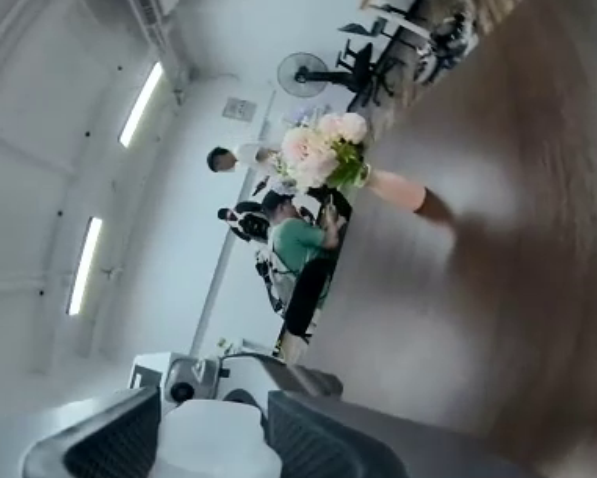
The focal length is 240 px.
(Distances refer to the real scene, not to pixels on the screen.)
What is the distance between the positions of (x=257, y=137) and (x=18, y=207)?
11.309 feet

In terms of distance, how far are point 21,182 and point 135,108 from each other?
1443 mm

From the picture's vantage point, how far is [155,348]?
309.9 cm

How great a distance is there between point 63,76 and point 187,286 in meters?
3.185

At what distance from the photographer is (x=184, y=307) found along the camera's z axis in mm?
3278

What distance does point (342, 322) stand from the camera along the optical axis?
1.922 ft

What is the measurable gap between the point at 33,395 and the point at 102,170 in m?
3.075

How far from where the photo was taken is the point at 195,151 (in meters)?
3.504

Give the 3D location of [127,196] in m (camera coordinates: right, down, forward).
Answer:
(-2.478, -0.725, 2.929)

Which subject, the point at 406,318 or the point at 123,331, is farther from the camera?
the point at 123,331

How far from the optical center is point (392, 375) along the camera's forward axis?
345mm

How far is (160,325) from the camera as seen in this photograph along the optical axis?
3.153m

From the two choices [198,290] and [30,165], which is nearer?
[30,165]

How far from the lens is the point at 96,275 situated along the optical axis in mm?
2579

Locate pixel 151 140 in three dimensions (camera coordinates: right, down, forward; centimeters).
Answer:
(-214.7, -162.6, 309.9)

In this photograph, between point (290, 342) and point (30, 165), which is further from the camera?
point (290, 342)

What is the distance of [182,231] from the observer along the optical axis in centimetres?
336.5

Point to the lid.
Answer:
(217, 455)
